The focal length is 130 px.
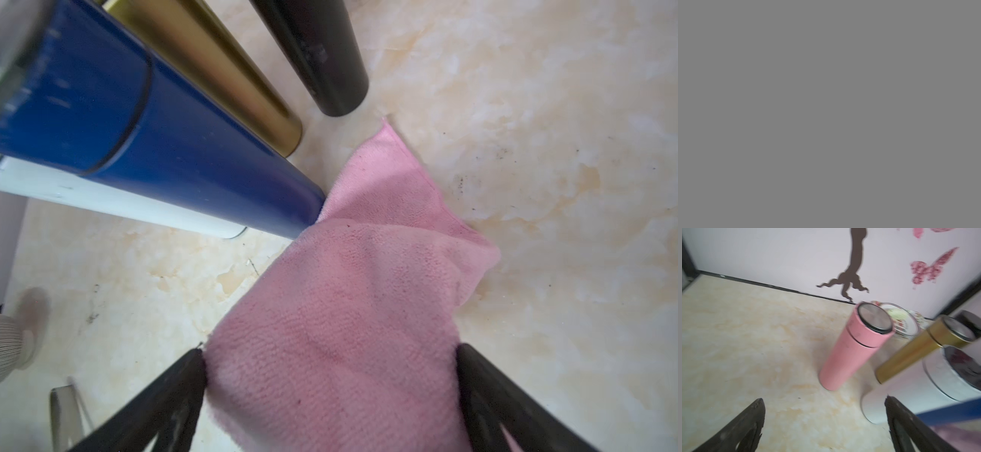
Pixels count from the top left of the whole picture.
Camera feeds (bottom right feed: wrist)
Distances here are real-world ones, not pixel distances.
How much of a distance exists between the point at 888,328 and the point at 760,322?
14.07 inches

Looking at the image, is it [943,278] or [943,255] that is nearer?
[943,255]

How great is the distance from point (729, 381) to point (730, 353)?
6.9cm

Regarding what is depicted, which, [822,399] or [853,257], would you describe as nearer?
[822,399]

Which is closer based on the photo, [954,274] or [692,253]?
[692,253]

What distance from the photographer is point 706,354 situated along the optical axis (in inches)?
10.85

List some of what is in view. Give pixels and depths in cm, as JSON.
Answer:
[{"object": "pink thermos", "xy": [852, 348], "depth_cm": 19.5}]

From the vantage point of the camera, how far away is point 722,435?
0.184ft

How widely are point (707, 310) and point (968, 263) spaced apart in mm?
1025

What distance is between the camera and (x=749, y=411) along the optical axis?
0.243 feet

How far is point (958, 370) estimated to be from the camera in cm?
16.0

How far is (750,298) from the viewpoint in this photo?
41.1 cm

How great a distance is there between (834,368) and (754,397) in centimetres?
18.2

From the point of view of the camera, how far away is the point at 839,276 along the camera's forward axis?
0.529 metres

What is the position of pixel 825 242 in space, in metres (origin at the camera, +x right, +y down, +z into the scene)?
(-0.021, -0.323, 0.430)

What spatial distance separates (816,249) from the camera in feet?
1.440

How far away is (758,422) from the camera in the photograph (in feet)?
0.273

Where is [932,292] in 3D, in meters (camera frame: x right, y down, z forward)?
(0.522, -0.231, 0.675)
